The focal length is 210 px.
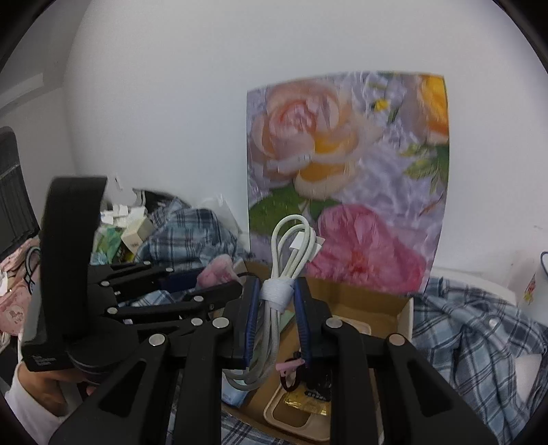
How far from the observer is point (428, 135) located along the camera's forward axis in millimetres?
174

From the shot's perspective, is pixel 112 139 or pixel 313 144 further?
pixel 112 139

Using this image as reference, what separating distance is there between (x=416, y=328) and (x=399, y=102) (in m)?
0.27

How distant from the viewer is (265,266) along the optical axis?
0.938 feet

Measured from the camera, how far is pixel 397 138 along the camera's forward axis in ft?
0.65

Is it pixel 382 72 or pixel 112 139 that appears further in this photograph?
pixel 112 139

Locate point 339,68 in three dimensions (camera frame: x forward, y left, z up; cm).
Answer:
(21.5, -9.0, 21.8)

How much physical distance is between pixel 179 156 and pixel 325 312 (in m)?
0.51

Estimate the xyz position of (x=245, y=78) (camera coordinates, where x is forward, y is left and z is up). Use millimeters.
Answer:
(291, 48, 254)

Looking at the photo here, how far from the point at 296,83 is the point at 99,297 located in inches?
12.89

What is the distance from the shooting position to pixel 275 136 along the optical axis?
0.948ft

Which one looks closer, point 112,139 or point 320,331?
point 320,331

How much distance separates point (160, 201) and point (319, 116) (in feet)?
1.50

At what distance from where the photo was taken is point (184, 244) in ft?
1.22

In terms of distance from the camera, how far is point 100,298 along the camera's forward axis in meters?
0.10

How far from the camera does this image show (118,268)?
0.495ft

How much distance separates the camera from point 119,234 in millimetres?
378
